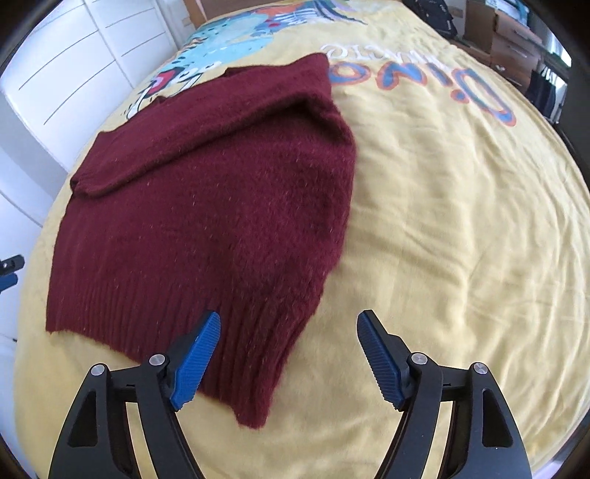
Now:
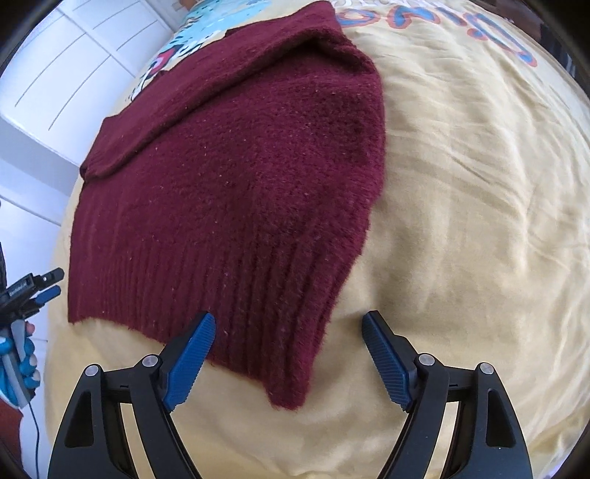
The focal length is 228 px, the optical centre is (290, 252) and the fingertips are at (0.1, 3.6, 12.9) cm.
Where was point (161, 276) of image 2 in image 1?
[147, 310]
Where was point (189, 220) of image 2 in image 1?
[175, 264]
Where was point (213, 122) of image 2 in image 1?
[203, 171]
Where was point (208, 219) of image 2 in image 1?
[192, 266]
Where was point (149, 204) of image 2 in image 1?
[138, 240]
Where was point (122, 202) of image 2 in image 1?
[112, 231]
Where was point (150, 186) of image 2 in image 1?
[140, 222]
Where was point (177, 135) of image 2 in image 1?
[169, 175]
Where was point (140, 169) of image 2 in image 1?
[131, 201]
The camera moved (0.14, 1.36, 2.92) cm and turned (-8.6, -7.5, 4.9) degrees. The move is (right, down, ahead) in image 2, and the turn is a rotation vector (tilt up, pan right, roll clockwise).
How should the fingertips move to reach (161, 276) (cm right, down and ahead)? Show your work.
In image 1: (147, 310)
Lens distortion: too large to triangulate
Estimated depth ≈ 14.7 cm
Right of the camera ≈ -9.4 cm
Down from the camera ≈ 1.8 cm
Offset = (right, down, depth) − fingertips = (-9.4, 1.8, 14.7) − (0.1, 3.6, 12.9) = (-9.5, -1.8, 1.8) cm
Between the fingers? no
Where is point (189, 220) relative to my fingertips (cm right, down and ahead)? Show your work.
In image 1: (175, 264)
Lens distortion: too large to triangulate
Estimated depth ≈ 15.0 cm
Right of the camera ≈ -7.2 cm
Down from the camera ≈ -2.2 cm
Offset = (right, down, depth) − fingertips = (-7.2, -2.2, 15.0) − (0.1, 3.6, 12.9) = (-7.3, -5.8, 2.1) cm
Between the fingers? no
